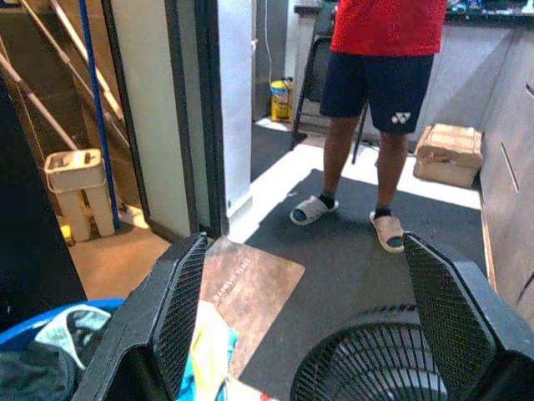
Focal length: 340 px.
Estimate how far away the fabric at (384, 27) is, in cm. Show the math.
Real span: about 33.2 cm
Edges: (335, 27), (441, 27)
Span in pixels = 441 - 335 = 106 px
Depth = focal length * real span / span in pixels = 340 * 33.2 / 106 = 106.5 cm
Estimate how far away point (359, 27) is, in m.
1.087
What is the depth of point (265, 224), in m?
1.446
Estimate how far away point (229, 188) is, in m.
1.319
